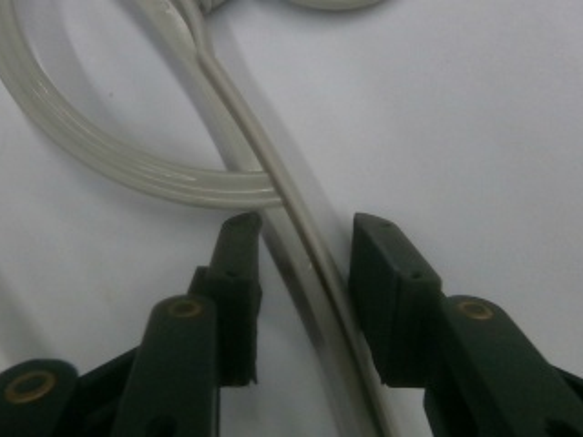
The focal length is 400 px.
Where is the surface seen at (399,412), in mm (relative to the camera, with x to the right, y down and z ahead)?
(24, 44, 90)

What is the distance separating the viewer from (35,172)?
8.9 cm

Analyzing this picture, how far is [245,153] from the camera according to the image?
0.295 feet

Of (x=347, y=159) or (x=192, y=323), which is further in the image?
(x=347, y=159)

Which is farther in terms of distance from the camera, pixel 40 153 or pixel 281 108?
pixel 281 108

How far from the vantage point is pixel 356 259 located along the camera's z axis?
87 millimetres

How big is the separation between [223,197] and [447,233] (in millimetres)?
66

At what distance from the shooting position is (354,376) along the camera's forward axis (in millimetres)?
88

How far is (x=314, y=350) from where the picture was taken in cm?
9.3

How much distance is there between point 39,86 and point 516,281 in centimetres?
13.3

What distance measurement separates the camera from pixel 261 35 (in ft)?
0.380

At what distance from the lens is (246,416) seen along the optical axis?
0.105 metres

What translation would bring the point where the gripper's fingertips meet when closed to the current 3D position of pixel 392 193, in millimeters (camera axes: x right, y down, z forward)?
(26, -14, 1)

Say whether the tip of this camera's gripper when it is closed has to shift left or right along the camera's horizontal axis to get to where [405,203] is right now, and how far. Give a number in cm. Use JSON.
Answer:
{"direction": "right", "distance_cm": 3.0}

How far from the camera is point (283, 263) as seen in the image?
0.295ft

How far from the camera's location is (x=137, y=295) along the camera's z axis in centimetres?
10.1

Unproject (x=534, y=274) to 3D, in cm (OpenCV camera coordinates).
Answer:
(6.8, 1.6, 11.4)

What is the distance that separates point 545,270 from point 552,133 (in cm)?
4.0

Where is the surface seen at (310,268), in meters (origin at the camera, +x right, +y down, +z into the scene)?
(0.004, 0.011, 0.089)

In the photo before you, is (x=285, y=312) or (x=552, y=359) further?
(x=552, y=359)

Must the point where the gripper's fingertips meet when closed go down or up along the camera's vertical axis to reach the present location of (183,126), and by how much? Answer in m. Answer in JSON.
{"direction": "up", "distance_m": 0.030}

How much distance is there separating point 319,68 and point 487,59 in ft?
0.164

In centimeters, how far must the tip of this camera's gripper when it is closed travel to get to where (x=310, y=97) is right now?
4.2

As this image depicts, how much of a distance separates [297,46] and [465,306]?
0.086 meters

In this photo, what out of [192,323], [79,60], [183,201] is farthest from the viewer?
[79,60]

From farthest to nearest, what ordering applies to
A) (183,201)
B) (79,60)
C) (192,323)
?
(79,60) > (183,201) > (192,323)

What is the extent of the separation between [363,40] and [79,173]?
87 mm
